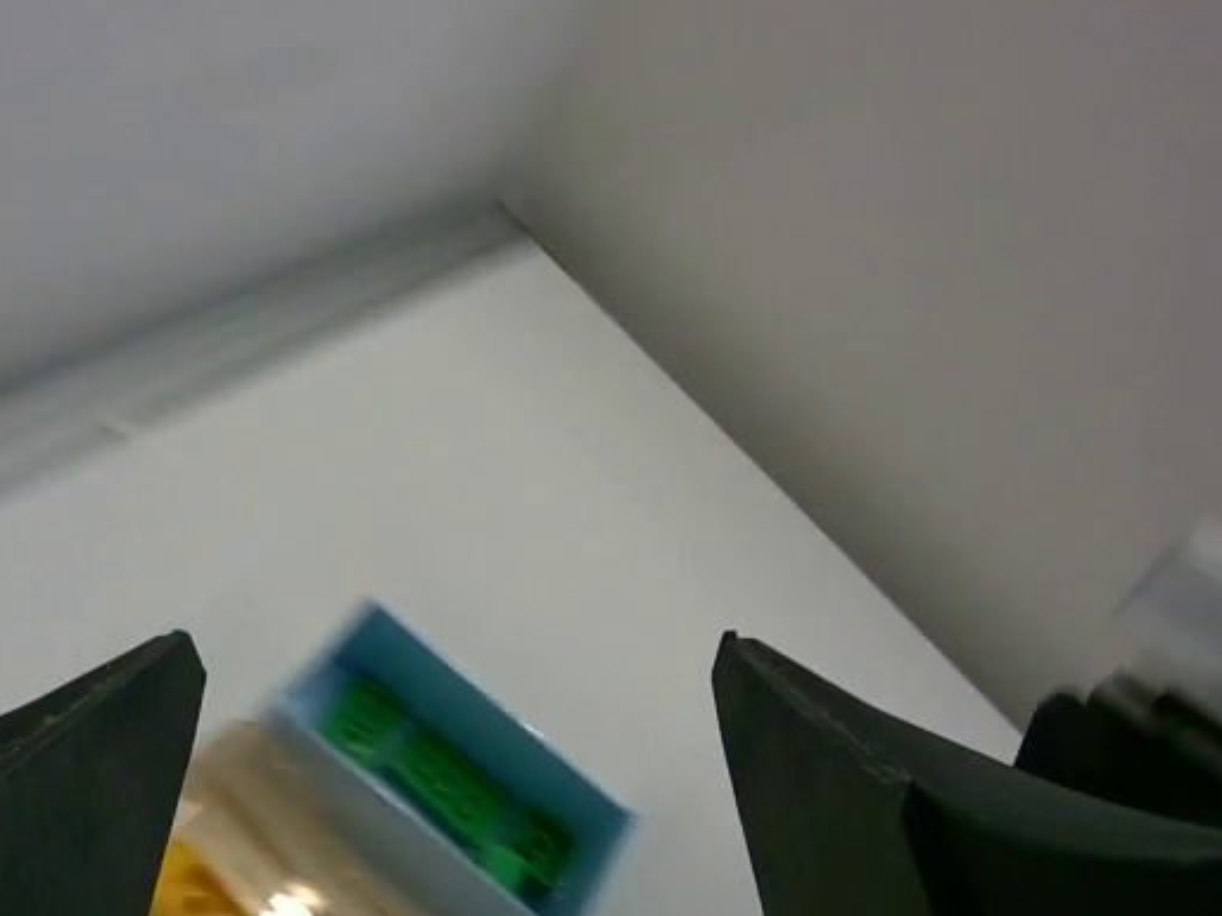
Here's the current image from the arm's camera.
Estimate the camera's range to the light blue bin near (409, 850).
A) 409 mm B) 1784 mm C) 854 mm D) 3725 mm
A
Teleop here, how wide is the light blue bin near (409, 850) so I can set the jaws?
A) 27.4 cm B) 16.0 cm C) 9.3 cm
C
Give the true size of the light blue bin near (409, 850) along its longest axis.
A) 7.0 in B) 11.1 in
A
